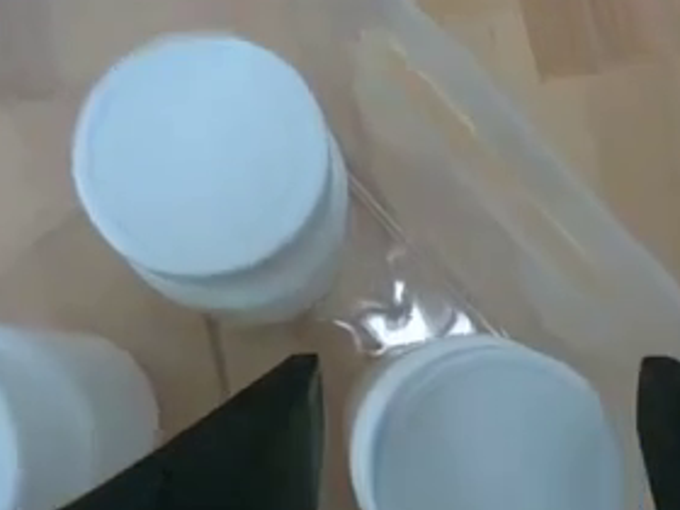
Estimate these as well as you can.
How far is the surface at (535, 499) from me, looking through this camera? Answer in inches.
4.1 in, roughly.
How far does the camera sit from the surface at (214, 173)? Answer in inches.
About 4.2 in from the camera.
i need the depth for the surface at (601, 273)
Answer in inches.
Around 7.2 in.
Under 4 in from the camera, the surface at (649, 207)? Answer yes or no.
no
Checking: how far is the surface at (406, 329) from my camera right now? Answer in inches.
Roughly 7.2 in from the viewpoint.
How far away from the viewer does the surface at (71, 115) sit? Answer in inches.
Close to 7.3 in.
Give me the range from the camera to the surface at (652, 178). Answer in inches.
Roughly 7.3 in from the viewpoint.
